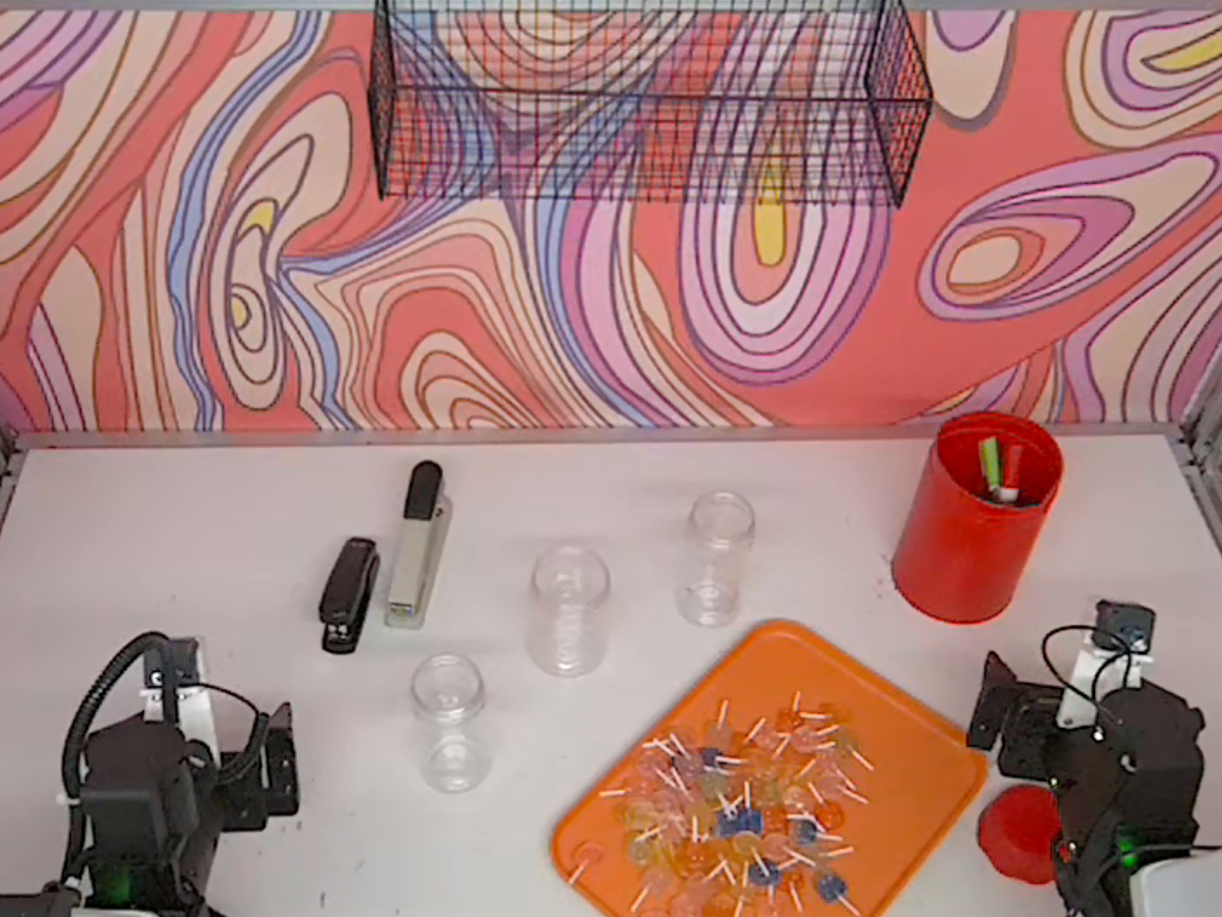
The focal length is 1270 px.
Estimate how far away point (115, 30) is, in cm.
95.7
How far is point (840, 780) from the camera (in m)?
0.982
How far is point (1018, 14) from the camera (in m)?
0.959
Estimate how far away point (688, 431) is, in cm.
125.8
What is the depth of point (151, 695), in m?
0.804
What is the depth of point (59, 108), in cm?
100.7
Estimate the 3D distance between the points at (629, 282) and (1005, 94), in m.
0.342
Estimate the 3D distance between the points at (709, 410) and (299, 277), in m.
0.413
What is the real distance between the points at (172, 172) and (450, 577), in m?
0.410
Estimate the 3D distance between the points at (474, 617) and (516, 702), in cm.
8.1
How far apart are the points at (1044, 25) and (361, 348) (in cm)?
63.0
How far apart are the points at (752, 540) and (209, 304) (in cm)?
53.4
